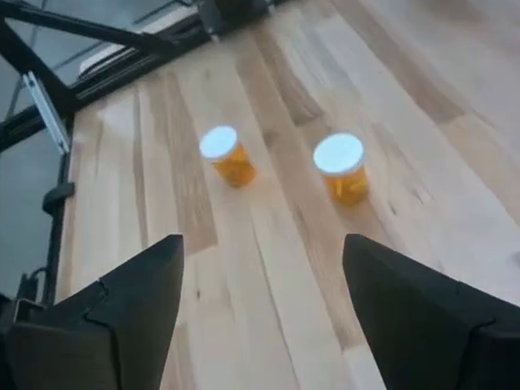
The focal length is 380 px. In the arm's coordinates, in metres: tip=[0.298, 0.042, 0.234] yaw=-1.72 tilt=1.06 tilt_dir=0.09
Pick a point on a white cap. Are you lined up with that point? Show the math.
White cap: at (338, 151)
Where the gripper would land, going straight down: (363, 388)
Gap right in the image ≈ 0.023 m (measured in the arm's xy plane; from this camera angle, the point appears left of the landing spot)
Gap up in the image ≈ 0.184 m
Image right, in the arm's axes = (cos(yaw), sin(yaw)) = (cos(-1.72), sin(-1.72)) = (-0.149, -0.989)
Image up, in the arm's axes = (-sin(yaw), cos(yaw)) = (0.989, -0.149)
Move = gap right × image right + gap up × image up = 0.023 × (-0.149, -0.989) + 0.184 × (0.989, -0.149) = (0.179, -0.050) m
Goal = tip + move = (0.298, 0.042) + (0.179, -0.050) = (0.477, -0.008) m
Length of the move = √(0.179² + (-0.050)²) = 0.186 m
Lined up (within 0.02 m)? 0.186 ≥ 0.02, so no
